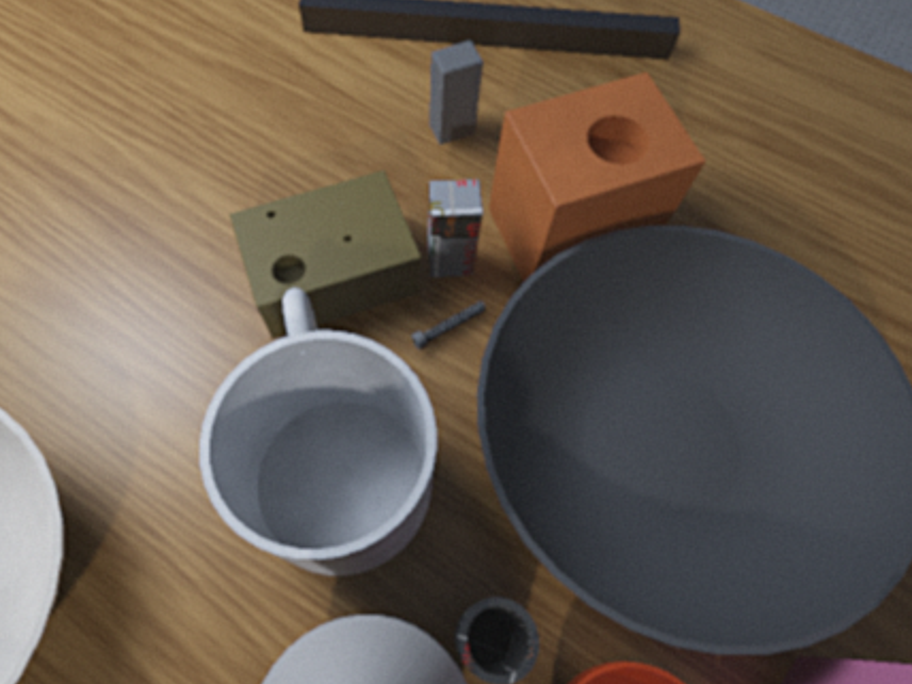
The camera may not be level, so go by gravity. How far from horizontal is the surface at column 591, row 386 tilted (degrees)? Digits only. 4
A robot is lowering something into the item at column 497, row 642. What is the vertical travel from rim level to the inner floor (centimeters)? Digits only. 4.2
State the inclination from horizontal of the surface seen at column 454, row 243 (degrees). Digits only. 90
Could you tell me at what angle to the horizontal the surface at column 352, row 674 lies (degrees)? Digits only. 60
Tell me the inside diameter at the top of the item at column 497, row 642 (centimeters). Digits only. 2.4
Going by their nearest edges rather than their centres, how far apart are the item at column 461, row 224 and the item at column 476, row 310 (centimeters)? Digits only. 1.9
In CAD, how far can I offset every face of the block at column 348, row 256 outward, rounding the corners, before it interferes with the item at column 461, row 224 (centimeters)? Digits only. 0.8
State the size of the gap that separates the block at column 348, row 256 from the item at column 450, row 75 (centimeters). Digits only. 5.6
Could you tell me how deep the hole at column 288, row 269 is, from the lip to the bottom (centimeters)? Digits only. 1.1
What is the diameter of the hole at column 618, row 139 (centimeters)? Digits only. 2.9
